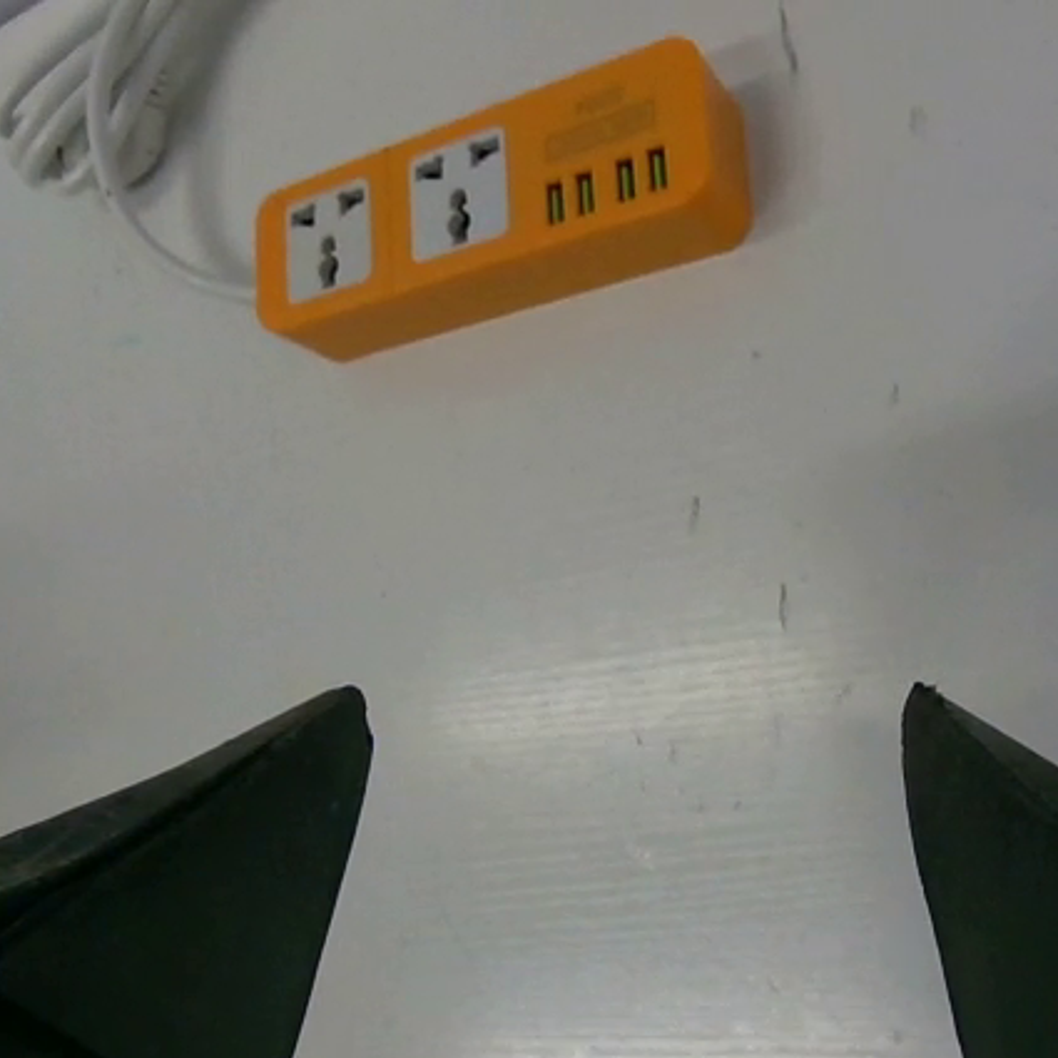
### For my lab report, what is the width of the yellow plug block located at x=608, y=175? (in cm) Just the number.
5.4

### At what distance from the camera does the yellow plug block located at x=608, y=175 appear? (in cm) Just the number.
26.2

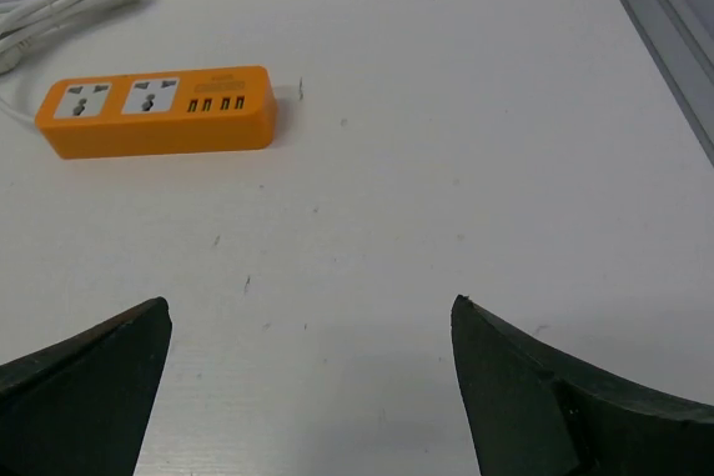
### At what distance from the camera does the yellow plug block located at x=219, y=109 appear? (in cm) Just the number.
31.1

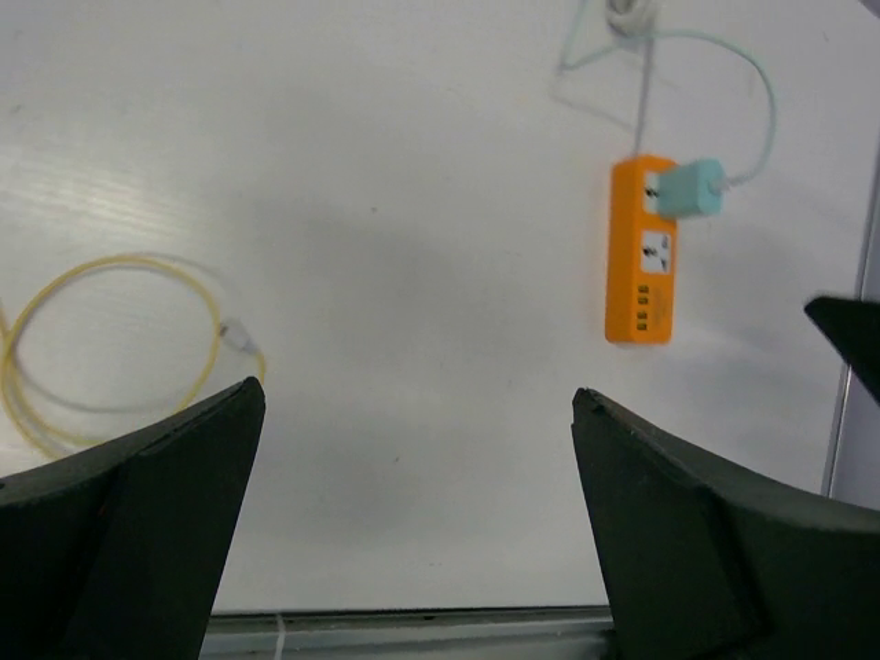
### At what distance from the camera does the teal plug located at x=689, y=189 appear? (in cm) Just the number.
42.2

